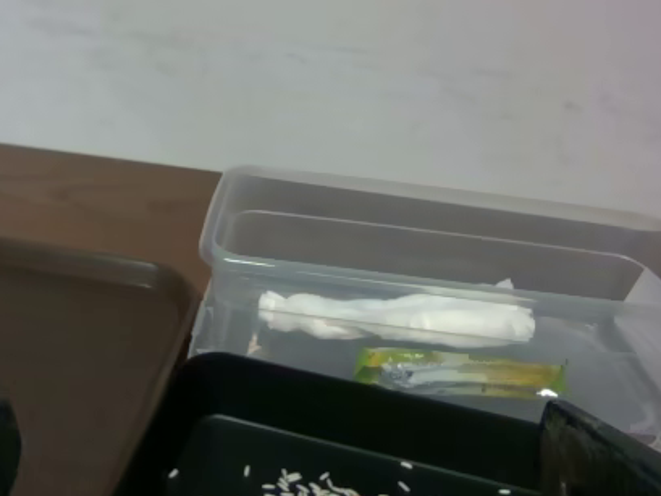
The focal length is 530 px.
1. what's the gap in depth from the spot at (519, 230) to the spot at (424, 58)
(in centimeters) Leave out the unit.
15.6
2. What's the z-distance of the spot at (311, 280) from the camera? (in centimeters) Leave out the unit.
26.7
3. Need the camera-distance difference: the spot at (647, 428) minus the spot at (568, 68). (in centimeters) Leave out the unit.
-21.7
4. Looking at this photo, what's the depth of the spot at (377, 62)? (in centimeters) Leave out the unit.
54.8
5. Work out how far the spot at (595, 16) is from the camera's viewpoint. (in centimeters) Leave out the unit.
53.5
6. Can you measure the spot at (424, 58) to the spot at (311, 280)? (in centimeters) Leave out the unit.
36.7
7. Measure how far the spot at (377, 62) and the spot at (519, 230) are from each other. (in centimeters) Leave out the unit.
25.2
